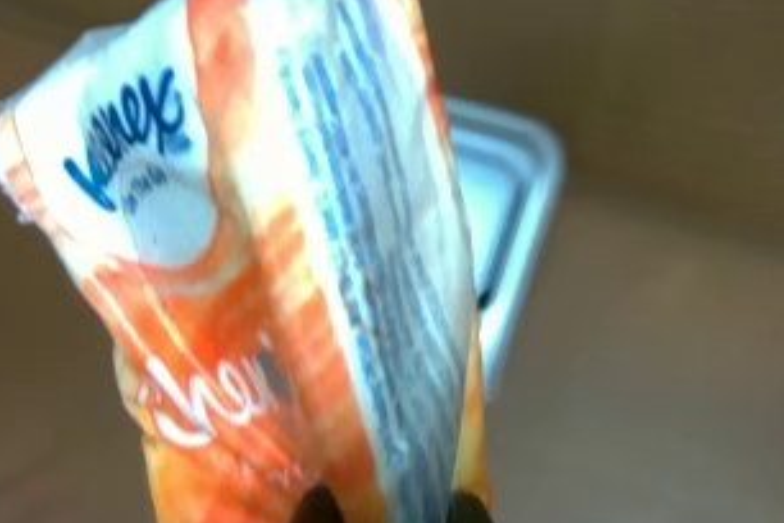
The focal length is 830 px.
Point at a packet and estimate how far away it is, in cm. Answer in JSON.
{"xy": [216, 155], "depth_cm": 7.9}
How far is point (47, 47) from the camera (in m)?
0.523
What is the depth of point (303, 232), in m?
0.077
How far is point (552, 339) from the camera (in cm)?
42.5
